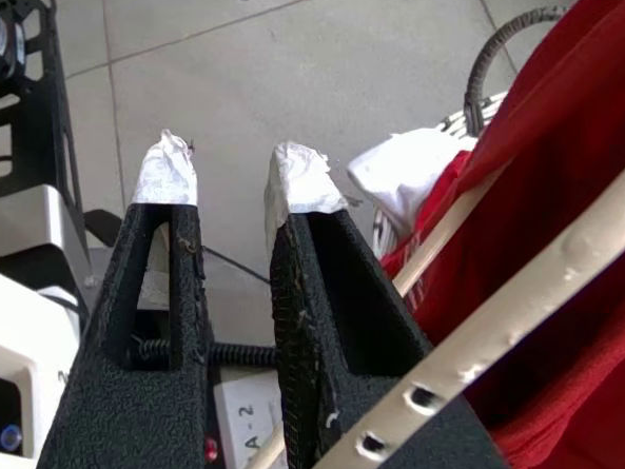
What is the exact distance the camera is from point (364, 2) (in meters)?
1.100

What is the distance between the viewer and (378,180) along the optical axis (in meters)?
0.602

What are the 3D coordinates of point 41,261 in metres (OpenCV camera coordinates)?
(-0.201, 0.021, 0.483)

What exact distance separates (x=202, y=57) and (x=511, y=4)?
0.475 m

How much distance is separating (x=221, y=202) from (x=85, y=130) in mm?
295

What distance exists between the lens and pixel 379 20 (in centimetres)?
108.3

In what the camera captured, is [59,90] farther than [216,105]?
No

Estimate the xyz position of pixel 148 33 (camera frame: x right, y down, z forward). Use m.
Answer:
(-0.288, -0.356, 1.155)

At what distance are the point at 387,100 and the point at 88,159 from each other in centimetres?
48.4

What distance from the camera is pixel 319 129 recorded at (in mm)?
1030

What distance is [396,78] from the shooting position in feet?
3.414

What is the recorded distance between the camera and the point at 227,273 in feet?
2.293

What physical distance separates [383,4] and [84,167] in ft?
1.783

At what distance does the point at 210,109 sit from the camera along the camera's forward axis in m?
1.074

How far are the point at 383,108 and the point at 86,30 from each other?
56.7 cm

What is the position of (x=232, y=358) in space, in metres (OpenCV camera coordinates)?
(-0.076, 0.114, 0.639)

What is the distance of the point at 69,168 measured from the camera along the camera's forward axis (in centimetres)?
54.2

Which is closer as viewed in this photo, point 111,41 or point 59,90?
point 59,90

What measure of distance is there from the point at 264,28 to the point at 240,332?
0.628 meters

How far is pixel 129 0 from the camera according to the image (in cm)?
119.2
